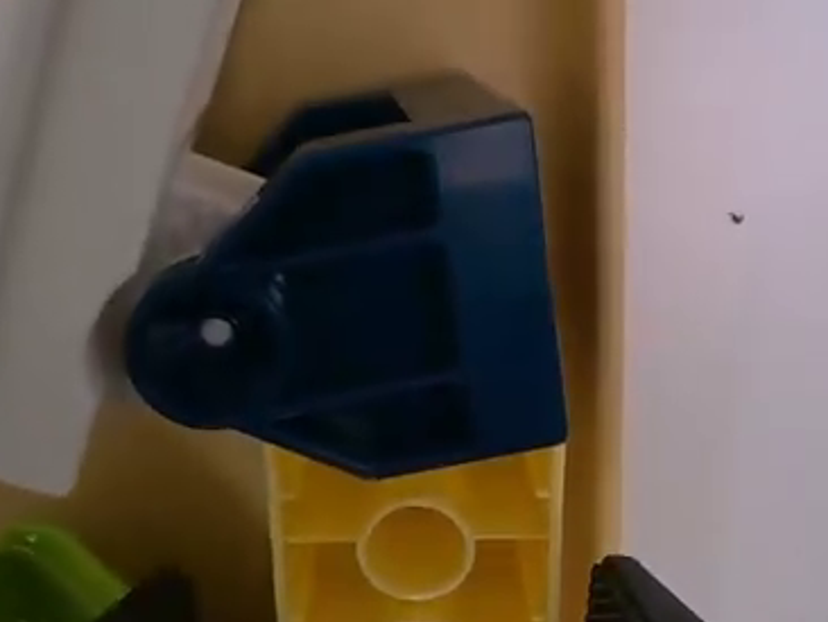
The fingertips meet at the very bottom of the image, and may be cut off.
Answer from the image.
Prompt: So how far away from us is the narrow yellow hollow plastic block at pixel (419, 614) in this picture? Answer in a sentence.
Response: I'd estimate 102 mm.

Prompt: What lateral offset do the fingertips have to make up to be aligned with the narrow yellow hollow plastic block at pixel (419, 614)? Tell me briefly.
Response: Estimate: 3 mm to the right.

Prompt: What is the vertical displacement of the narrow yellow hollow plastic block at pixel (419, 614) from the gripper axis in the gripper's frame? Tell me briefly.
Response: 6 mm down.

